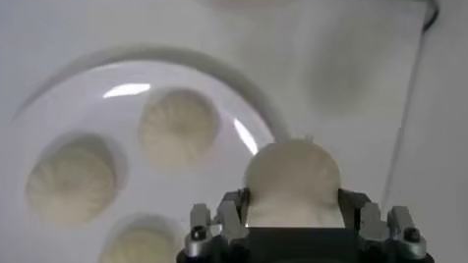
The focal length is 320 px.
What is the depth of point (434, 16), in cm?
50.7
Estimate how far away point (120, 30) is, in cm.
38.5
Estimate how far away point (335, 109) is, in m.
0.461
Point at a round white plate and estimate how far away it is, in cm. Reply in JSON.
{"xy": [40, 255], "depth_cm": 35.9}
